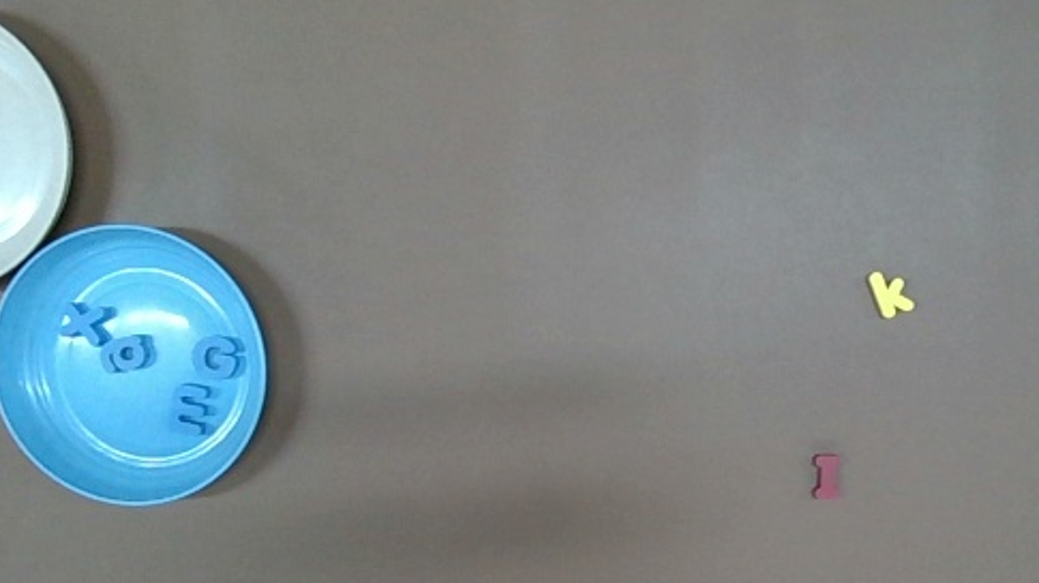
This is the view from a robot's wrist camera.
From the lens, the blue plate seen at 127,341 is about 0.593 m away.
The blue plate seen at 127,341 has a width of 0.198 m.
